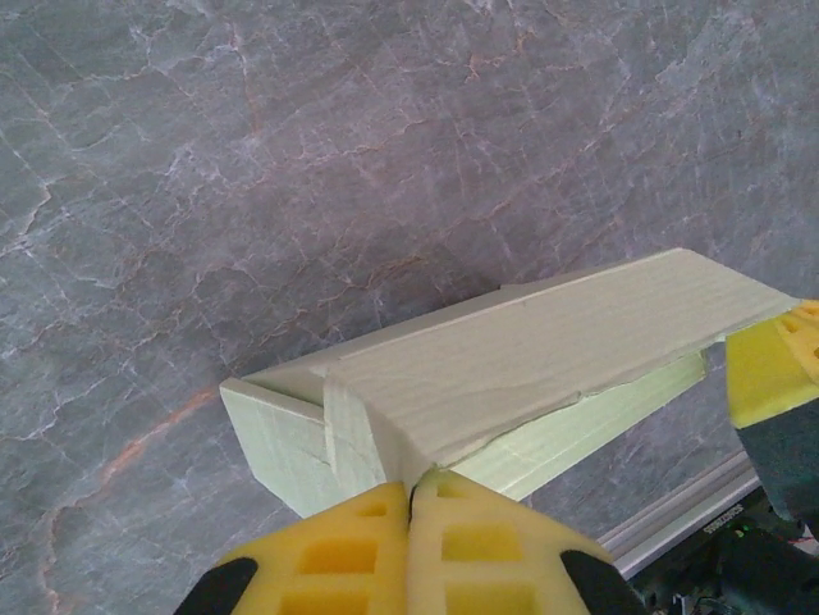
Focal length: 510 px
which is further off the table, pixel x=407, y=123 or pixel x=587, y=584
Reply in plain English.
It's pixel x=587, y=584.
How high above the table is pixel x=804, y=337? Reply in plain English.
Its height is 13.6 cm.
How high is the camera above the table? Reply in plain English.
The camera is at 21.8 cm.
